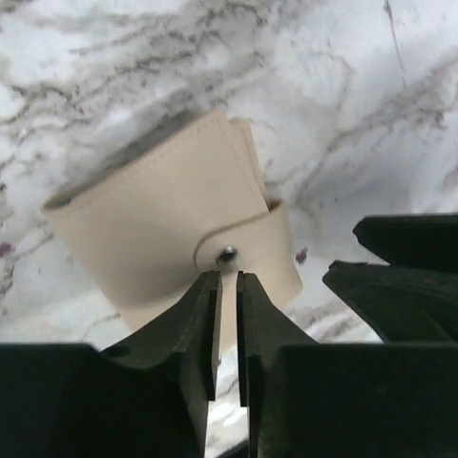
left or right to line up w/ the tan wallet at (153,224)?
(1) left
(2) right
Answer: (1) left
